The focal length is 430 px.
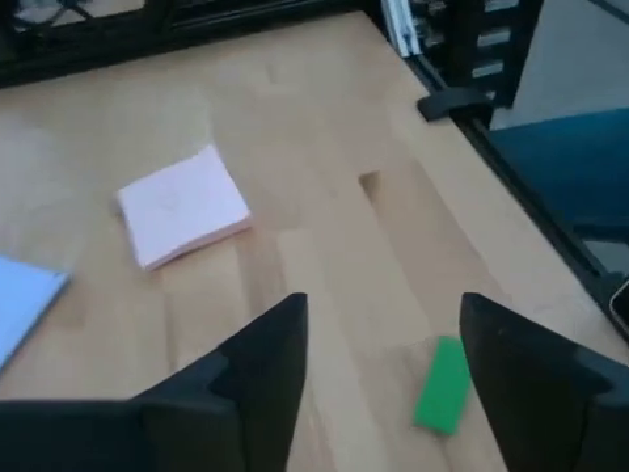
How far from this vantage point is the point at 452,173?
0.296 meters

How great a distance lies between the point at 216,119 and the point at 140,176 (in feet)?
0.262

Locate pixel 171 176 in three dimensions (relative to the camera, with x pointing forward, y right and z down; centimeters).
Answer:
(30.9, -10.0, -4.2)

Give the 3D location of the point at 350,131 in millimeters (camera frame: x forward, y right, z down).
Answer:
(338, 29, -83)

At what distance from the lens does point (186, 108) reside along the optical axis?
384 millimetres

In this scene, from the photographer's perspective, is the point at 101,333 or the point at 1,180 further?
the point at 1,180

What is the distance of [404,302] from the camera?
0.238 m

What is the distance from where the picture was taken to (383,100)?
0.359m

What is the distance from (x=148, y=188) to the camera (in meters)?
0.306

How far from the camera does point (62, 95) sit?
421 millimetres

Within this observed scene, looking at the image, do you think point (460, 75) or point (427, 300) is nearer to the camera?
point (427, 300)

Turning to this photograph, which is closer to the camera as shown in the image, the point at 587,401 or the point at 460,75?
the point at 587,401

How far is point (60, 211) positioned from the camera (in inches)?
12.59

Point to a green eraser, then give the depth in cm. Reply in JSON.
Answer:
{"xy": [442, 384], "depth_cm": 20.0}

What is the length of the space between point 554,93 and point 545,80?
0.100 metres

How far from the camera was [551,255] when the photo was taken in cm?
24.4

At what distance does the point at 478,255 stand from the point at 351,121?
158 millimetres

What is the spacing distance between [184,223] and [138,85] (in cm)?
20.6
